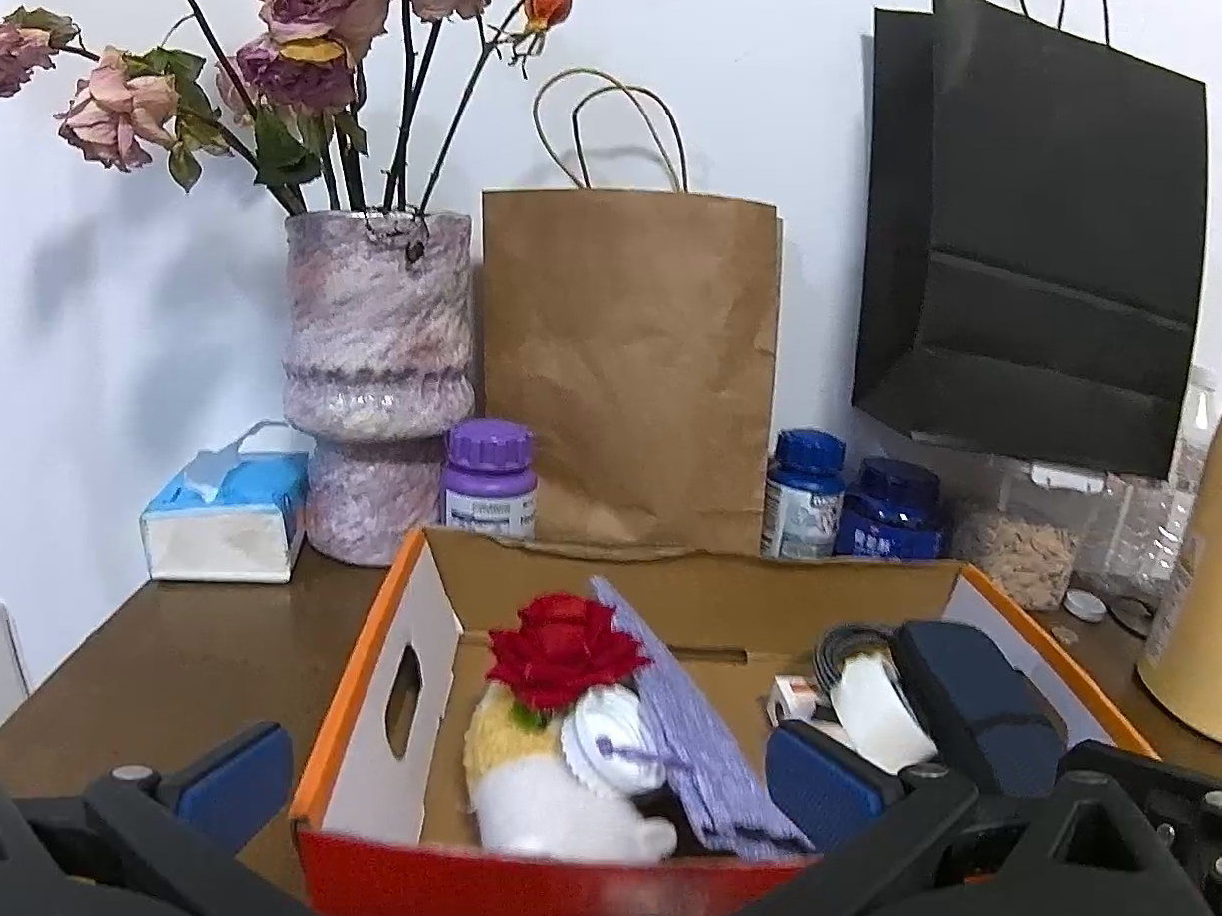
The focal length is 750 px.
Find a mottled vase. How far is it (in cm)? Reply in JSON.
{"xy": [383, 336], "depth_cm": 43.2}
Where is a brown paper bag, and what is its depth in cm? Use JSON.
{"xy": [632, 309], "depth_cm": 46.5}
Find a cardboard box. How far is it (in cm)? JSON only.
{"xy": [433, 870], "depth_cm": 19.0}
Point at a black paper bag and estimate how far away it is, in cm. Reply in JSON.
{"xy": [1036, 178], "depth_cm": 36.6}
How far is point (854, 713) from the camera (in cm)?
26.9
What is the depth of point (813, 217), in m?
0.493
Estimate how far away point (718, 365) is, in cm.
47.1
